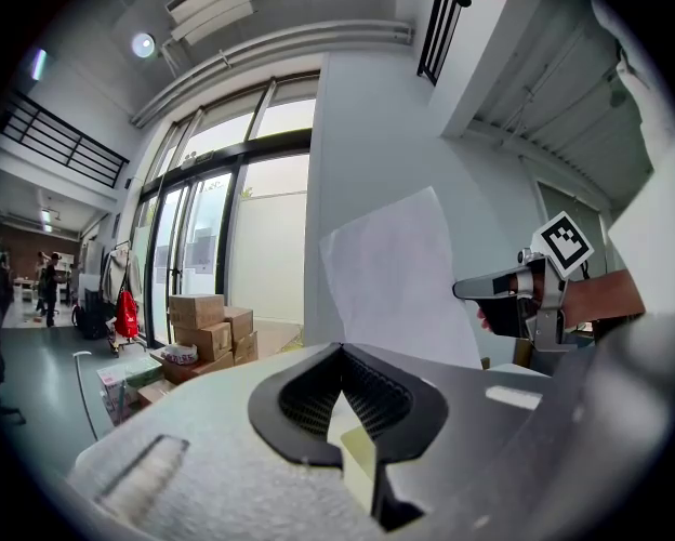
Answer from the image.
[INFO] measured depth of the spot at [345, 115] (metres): 1.17
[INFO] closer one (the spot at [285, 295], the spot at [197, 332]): spot at [197, 332]
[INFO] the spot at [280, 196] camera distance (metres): 1.47
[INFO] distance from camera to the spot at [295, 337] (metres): 1.34
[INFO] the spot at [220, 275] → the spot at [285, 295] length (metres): 0.72
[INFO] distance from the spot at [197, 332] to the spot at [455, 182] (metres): 2.01
